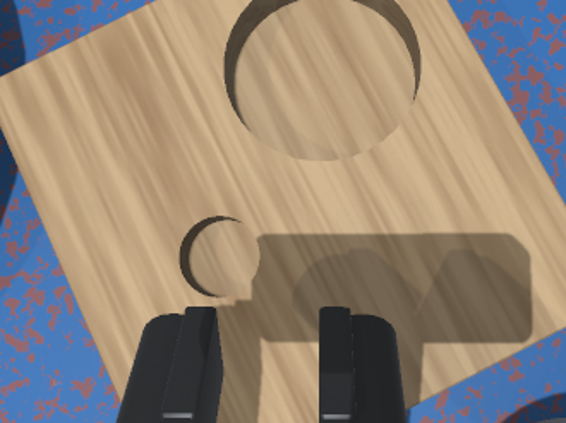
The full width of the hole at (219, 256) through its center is 2.1 centimeters.
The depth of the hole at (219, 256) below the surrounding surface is 1.1 centimeters.
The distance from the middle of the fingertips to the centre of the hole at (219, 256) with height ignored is 2.5 centimeters.
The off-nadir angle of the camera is 8°.
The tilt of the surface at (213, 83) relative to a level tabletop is 0°.
